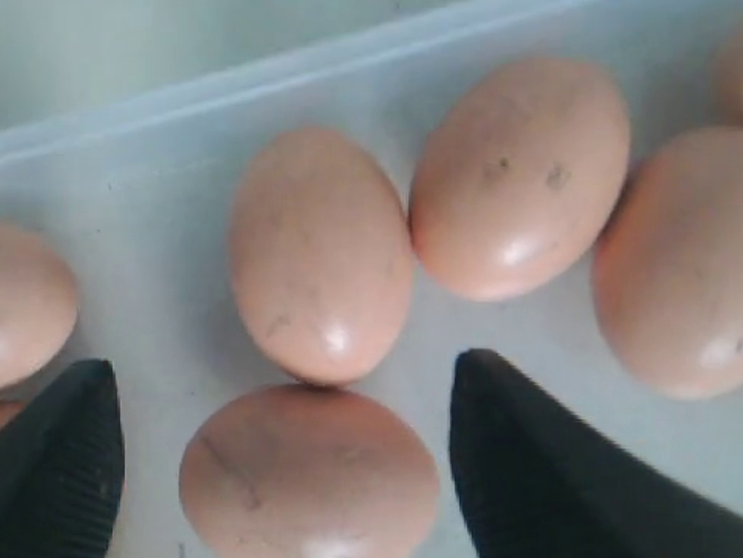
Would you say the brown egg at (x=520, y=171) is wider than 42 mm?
yes

